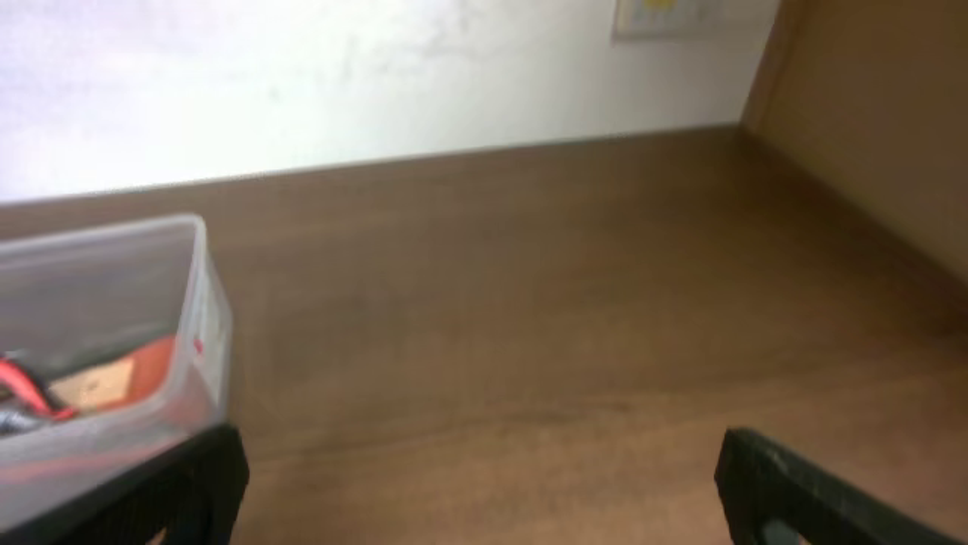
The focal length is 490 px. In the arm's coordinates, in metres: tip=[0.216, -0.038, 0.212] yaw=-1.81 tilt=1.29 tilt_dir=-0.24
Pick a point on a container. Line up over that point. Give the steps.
Container: at (109, 286)
Going straight down, the gripper lands: below the picture
Offset right in the picture ≈ -0.299 m
Offset up in the picture ≈ 0.236 m
Picture right, in the arm's axes = (cos(yaw), sin(yaw)) = (cos(-1.81), sin(-1.81)) = (-0.237, -0.972)
Picture up, in the arm's axes = (-sin(yaw), cos(yaw)) = (0.972, -0.237)
Move = offset right × picture right + offset up × picture up = -0.299 × (-0.237, -0.972) + 0.236 × (0.972, -0.237) = (0.300, 0.235) m
New position = tip + move = (0.216, -0.038) + (0.300, 0.235) = (0.516, 0.197) m
Distance to move = √(0.300² + 0.235²) = 0.381 m
Lined up before the move (within 0.02 m)? 0.381 ≥ 0.02, so no
